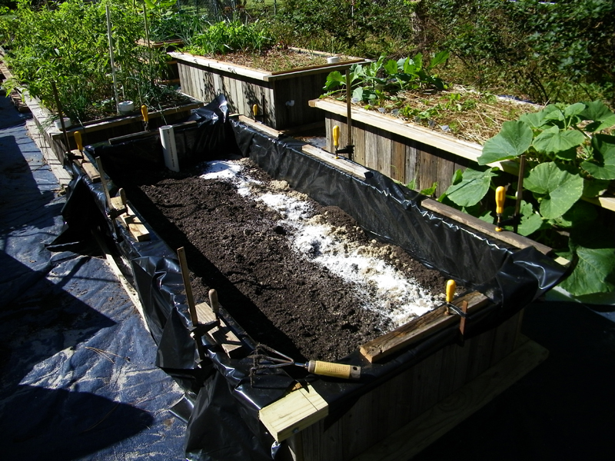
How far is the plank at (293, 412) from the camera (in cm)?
135.9
